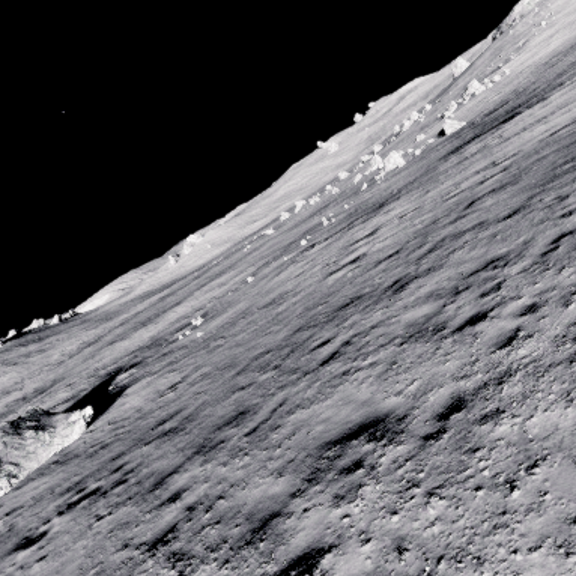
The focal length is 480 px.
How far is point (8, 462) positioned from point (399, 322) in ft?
51.8

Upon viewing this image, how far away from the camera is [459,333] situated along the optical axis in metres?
7.34

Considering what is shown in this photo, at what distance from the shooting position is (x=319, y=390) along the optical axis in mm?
8774

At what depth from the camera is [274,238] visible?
1920 inches

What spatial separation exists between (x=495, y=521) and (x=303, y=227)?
123 ft

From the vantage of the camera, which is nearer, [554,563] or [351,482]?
[554,563]

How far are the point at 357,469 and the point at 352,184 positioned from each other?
48.2 metres

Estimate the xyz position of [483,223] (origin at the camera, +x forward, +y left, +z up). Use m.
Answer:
(11.23, -4.71, 1.59)

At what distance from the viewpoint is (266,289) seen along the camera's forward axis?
23.5m

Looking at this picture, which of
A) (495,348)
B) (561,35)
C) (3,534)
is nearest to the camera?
(495,348)

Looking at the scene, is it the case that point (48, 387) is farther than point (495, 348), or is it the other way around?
point (48, 387)

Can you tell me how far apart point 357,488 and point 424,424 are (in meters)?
1.08

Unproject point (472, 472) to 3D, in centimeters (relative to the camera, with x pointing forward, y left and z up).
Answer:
(483, -181, -177)

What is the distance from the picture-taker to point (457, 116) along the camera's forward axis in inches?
1775

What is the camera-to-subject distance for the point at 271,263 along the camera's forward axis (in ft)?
102

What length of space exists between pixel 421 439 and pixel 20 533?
11184 millimetres

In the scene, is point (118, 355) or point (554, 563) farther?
point (118, 355)

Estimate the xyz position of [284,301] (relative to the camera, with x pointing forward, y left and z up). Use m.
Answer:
(18.02, 0.06, -0.41)

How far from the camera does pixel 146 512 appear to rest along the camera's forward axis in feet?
29.4

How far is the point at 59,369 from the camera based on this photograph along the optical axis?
169 feet

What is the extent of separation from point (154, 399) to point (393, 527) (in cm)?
1365

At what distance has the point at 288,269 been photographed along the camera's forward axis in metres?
24.7

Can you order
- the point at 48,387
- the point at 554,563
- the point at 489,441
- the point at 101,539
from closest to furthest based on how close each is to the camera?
the point at 554,563 < the point at 489,441 < the point at 101,539 < the point at 48,387
